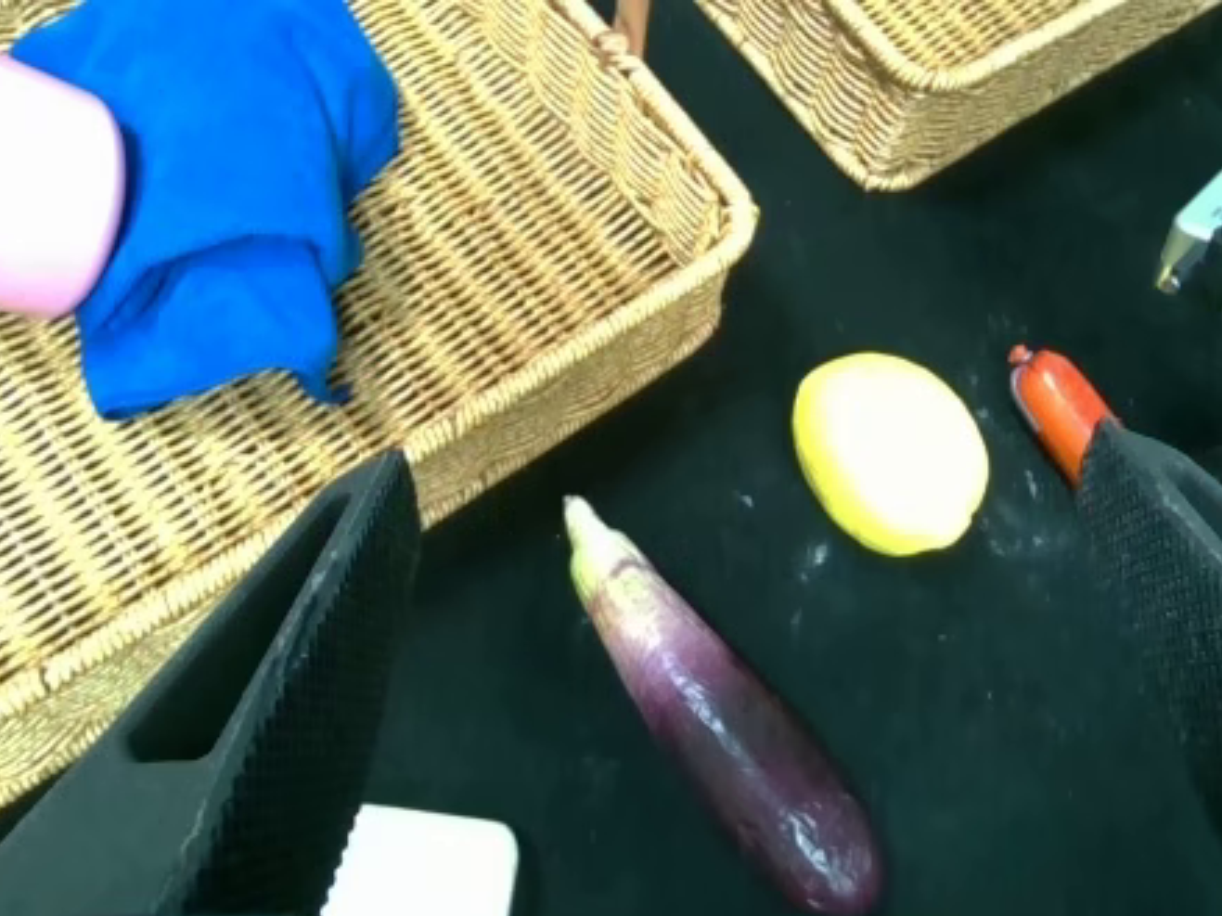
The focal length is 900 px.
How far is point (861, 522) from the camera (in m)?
0.33
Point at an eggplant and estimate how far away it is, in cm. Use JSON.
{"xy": [758, 767], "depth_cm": 29.1}
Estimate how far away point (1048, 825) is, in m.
0.33
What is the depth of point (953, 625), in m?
0.36
